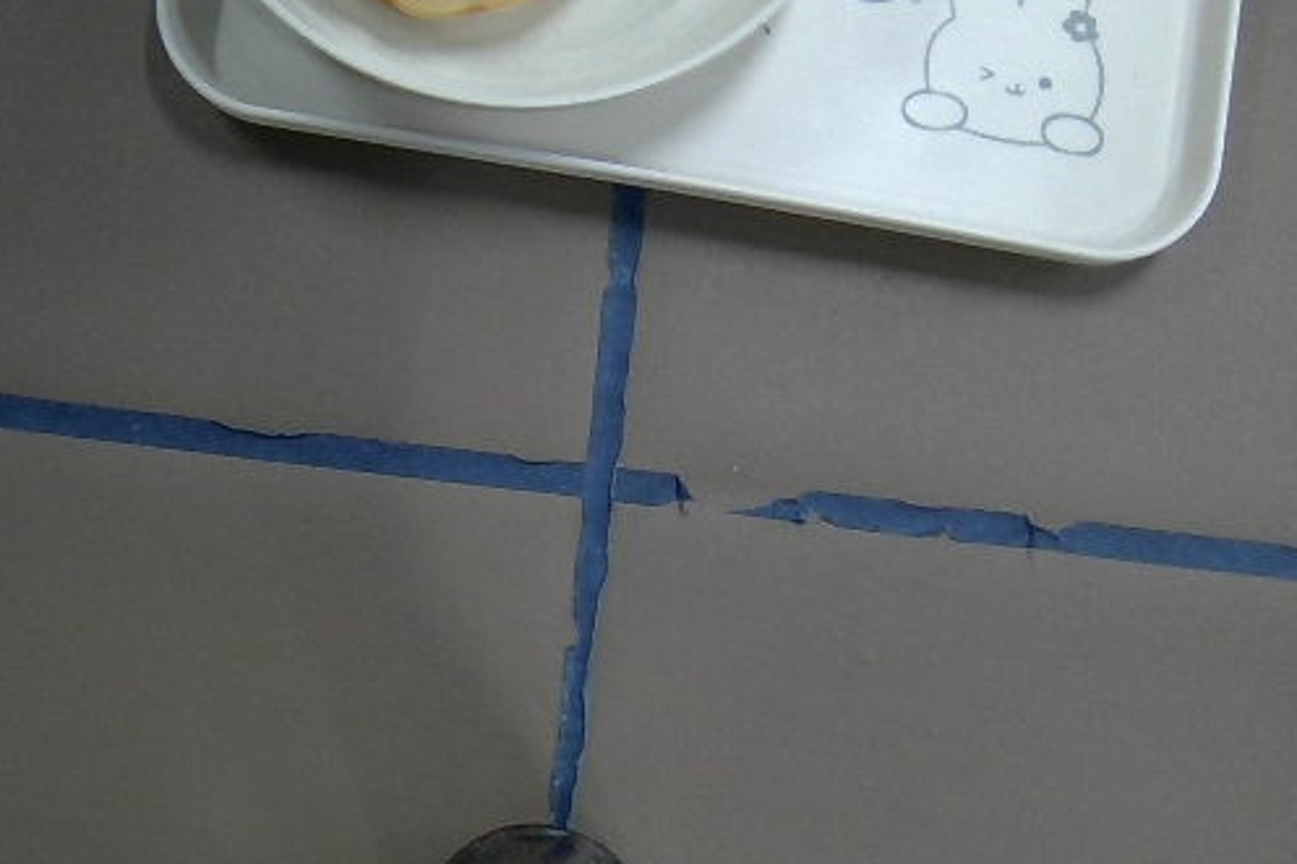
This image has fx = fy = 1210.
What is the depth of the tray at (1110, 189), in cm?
35.3
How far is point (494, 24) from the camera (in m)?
0.350
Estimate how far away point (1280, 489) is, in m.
0.353
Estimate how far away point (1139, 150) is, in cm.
35.7
